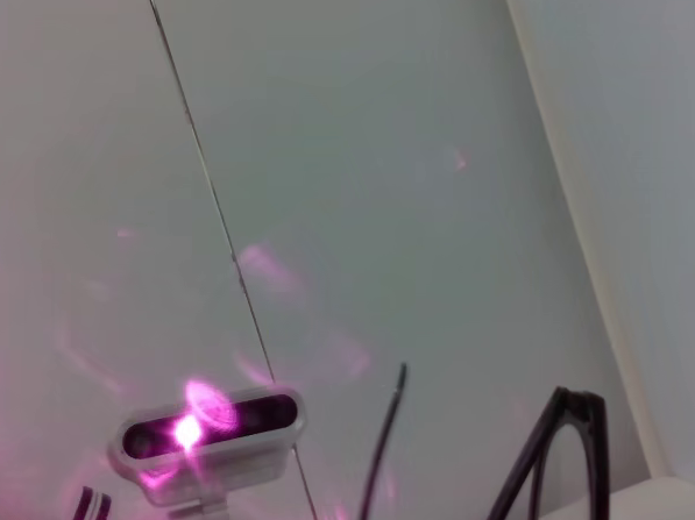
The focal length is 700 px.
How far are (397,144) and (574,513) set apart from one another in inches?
17.68

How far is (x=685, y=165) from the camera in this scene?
0.607 metres

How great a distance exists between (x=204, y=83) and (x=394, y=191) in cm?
22.4

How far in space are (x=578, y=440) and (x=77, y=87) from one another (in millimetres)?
650

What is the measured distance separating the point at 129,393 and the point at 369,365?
0.243 meters

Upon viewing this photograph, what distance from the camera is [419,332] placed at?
2.494 feet

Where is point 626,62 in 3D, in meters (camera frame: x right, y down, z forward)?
(0.250, -0.177, 0.636)

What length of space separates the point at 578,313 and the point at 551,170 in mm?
164

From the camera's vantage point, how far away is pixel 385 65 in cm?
75.1

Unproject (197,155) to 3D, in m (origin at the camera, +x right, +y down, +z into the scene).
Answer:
(-0.151, -0.105, 0.709)

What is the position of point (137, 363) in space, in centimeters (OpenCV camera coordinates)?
(-20.5, 10.2, 69.5)

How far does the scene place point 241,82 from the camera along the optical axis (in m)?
0.717

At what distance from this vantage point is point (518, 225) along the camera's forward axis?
78.4 cm

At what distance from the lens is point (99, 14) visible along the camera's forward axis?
687mm

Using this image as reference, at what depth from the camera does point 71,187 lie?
68.4 centimetres

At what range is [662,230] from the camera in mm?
664

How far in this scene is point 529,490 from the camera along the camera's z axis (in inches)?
31.15

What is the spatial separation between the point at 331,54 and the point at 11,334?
41.9 centimetres
